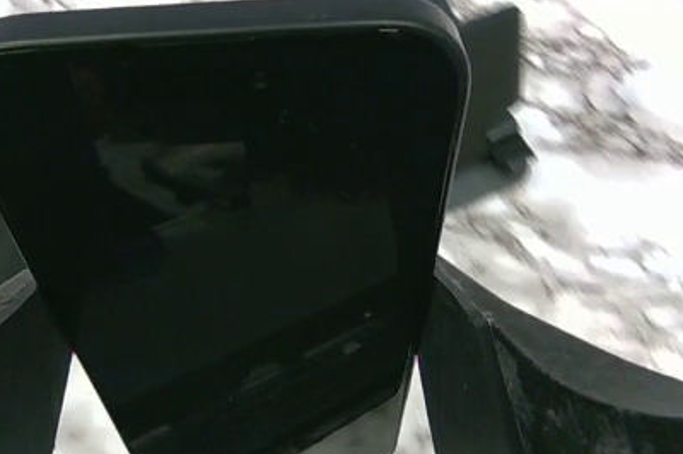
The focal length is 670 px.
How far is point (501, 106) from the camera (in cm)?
29.1
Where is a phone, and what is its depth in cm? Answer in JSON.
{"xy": [217, 178], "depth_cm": 10.1}
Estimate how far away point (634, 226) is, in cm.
32.2
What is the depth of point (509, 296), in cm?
32.7
